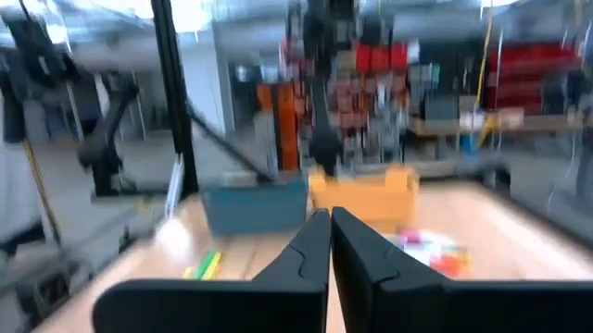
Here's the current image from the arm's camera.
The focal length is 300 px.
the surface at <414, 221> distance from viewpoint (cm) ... 57.7
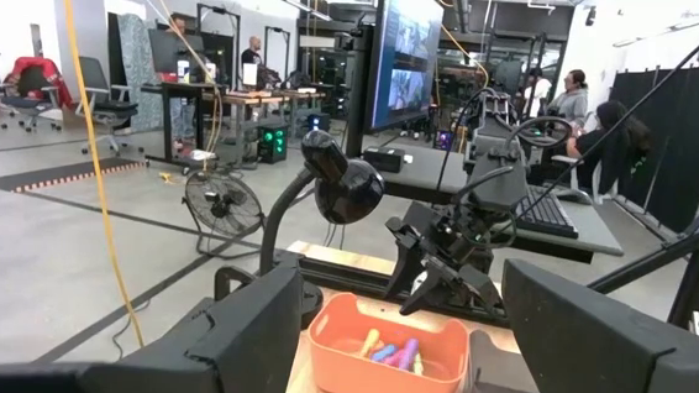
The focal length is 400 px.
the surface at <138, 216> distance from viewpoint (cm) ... 342.8
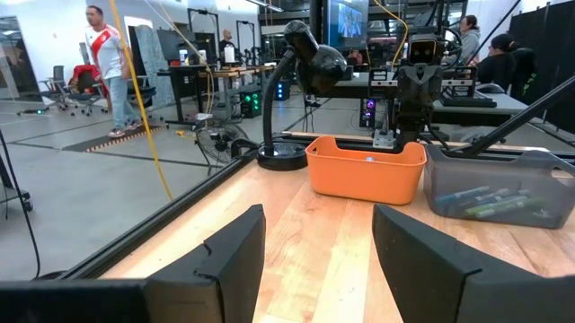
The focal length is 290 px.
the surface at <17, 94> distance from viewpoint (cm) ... 487.2
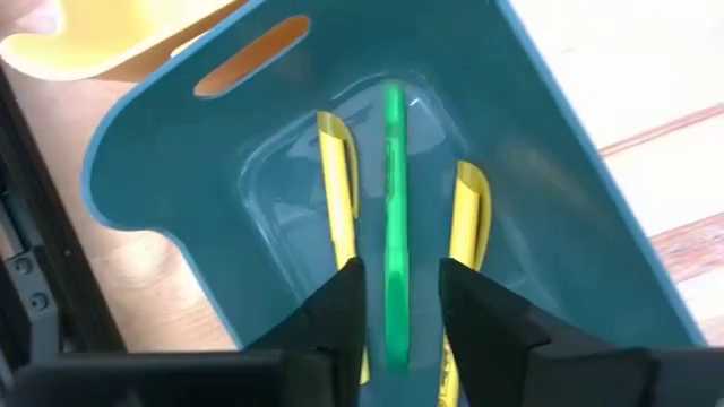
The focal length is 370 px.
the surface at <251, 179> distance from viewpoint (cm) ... 19.6
